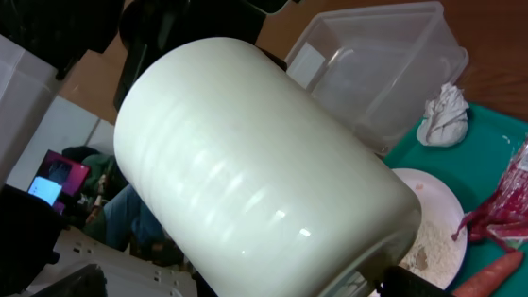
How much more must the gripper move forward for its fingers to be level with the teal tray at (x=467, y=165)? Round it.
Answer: Around 0.27 meters
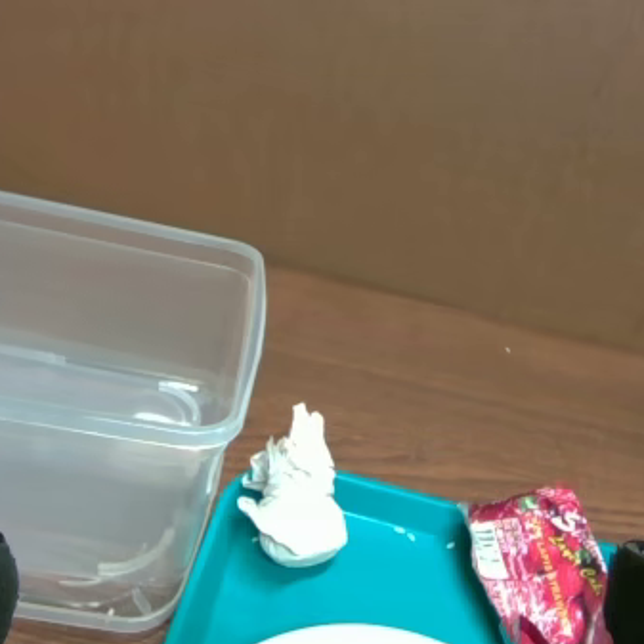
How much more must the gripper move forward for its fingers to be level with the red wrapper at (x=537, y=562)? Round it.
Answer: Around 0.16 meters
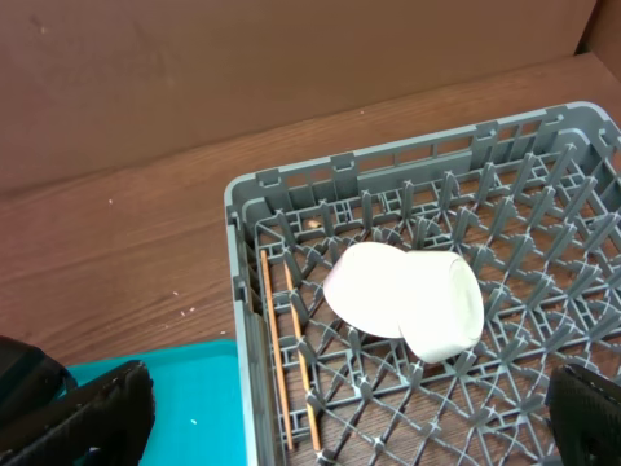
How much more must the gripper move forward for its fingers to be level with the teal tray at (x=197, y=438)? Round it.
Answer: Around 0.25 meters
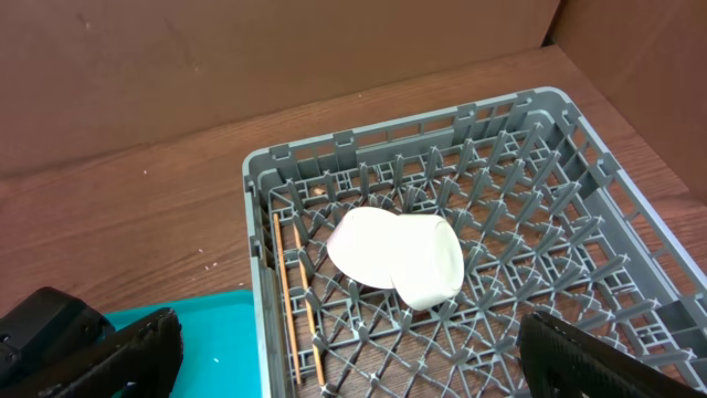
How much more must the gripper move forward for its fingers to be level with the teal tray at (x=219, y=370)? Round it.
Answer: Around 0.25 meters
